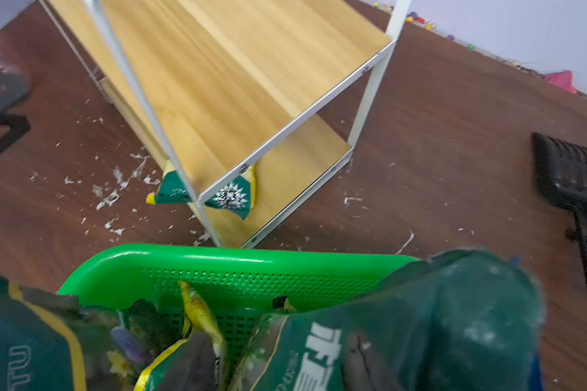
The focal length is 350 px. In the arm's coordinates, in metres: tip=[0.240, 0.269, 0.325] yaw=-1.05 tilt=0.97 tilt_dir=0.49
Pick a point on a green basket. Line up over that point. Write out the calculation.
Green basket: pixel (237, 279)
Spot straight below the gripper: (270, 360)
Error right in the picture ≈ -0.029 m
Error up in the picture ≈ 0.066 m
Picture right, in the arm's axes = (cos(yaw), sin(yaw)) = (cos(-1.05), sin(-1.05)) = (0.498, -0.867)
Picture up, in the arm's axes = (-sin(yaw), cos(yaw)) = (0.867, 0.498)
Move = error right × picture right + error up × picture up = -0.029 × (0.498, -0.867) + 0.066 × (0.867, 0.498) = (0.043, 0.058) m
Target = tip + move = (0.240, 0.269) + (0.043, 0.058) = (0.283, 0.327) m
Distance to move = √(0.043² + 0.058²) = 0.072 m
Lined up already (within 0.02 m)? 0.072 ≥ 0.02, so no
